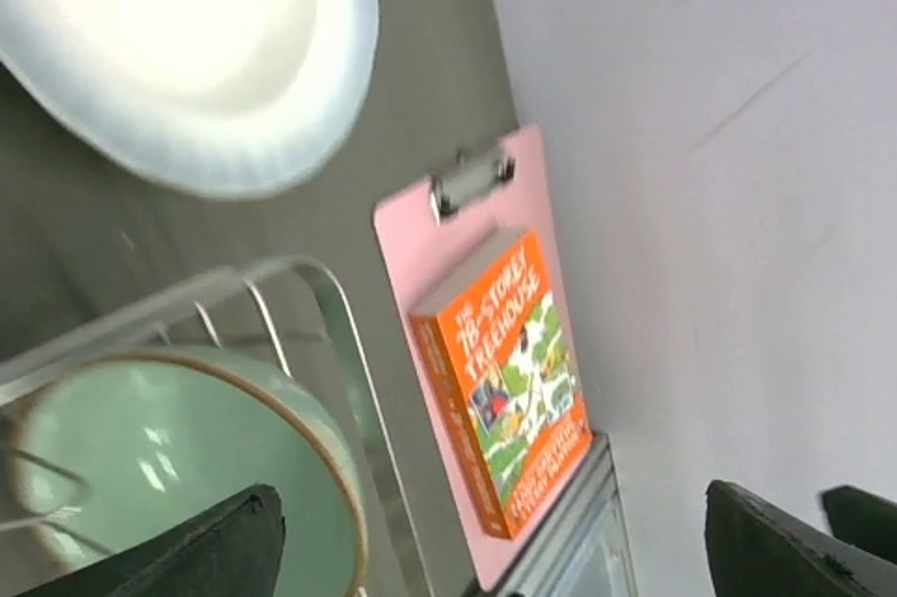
how much do we shift the wrist sideways to center the fingers on the white plate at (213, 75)
[A] 12.0 centimeters left
[B] 12.0 centimeters right
Answer: A
Which way must you shift to be aligned with the mint-green ceramic bowl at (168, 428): left or right?
[A] right
[B] left
Answer: B
Ignoring left-right and up-down, how far ahead of the fingers along the tool axis is the mint-green ceramic bowl?
[A] 5.7 centimeters
[B] 1.7 centimeters
[C] 0.9 centimeters
[D] 3.1 centimeters
Answer: A
Along the gripper's forward direction, how far do the fingertips have left to the white plate?
[A] 6.3 centimeters
[B] 42.1 centimeters
[C] 11.9 centimeters
[D] 22.4 centimeters
Answer: D
